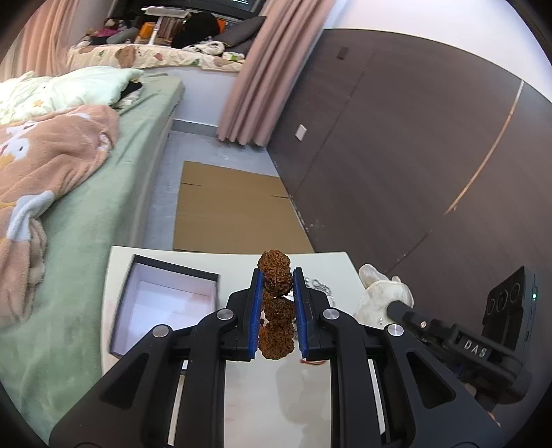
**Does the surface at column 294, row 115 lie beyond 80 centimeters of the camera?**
Yep.

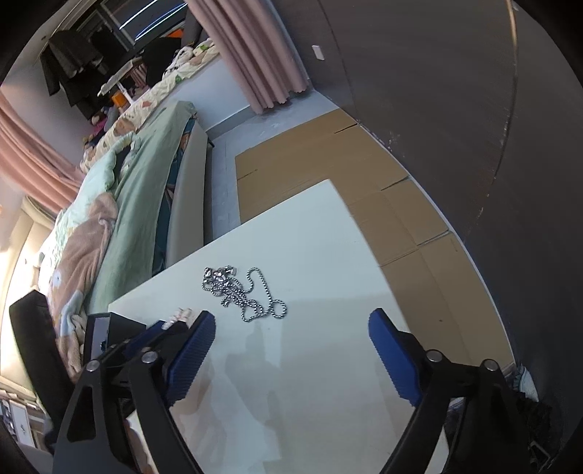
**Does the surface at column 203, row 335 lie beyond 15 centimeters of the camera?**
Nope.

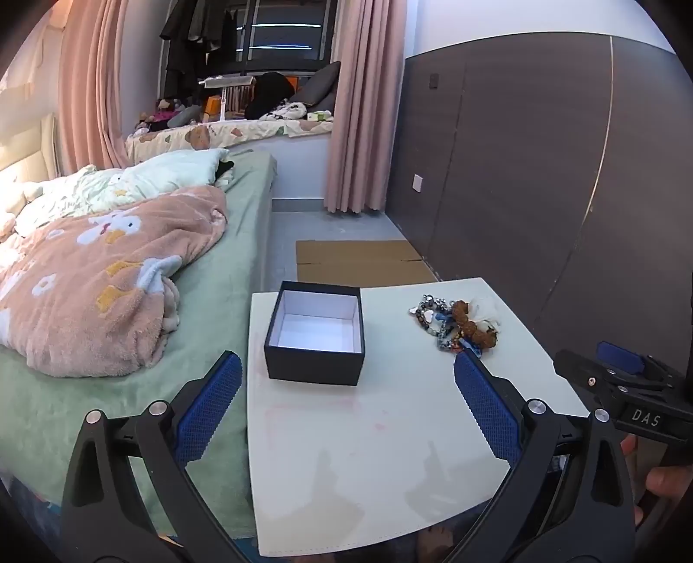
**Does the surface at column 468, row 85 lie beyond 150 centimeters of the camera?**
Nope.

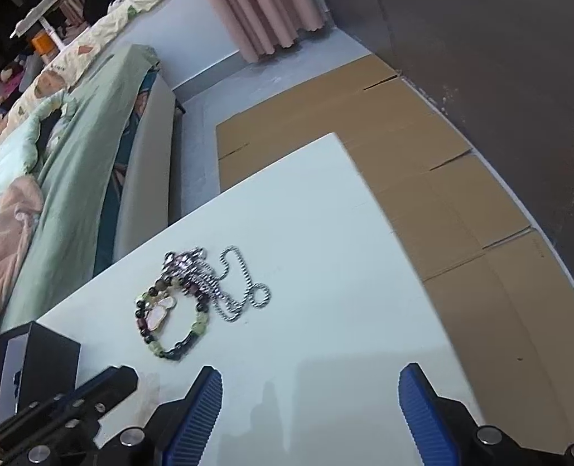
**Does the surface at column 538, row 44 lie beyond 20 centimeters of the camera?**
Yep.

